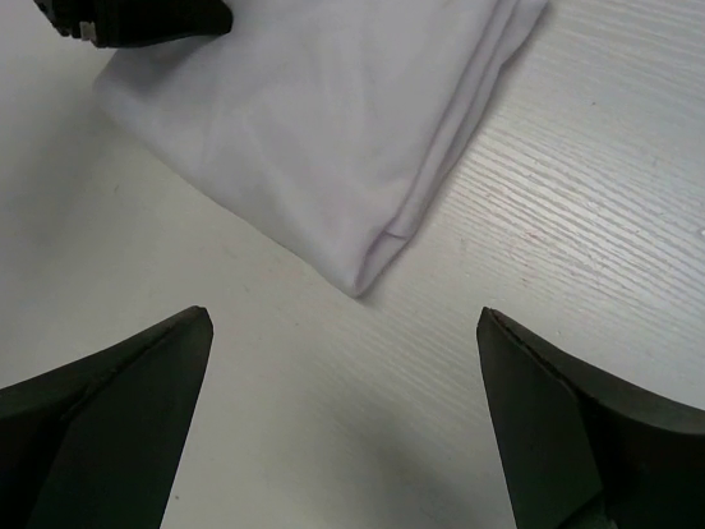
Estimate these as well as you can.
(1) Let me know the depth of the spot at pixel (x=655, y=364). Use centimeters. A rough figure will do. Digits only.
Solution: 21
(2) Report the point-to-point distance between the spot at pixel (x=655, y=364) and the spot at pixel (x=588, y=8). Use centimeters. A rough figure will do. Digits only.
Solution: 17
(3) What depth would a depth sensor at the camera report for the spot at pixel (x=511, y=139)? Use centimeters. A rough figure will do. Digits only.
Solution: 24
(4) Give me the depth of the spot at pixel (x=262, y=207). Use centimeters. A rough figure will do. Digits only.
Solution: 29
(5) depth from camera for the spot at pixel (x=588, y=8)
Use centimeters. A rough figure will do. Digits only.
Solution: 23
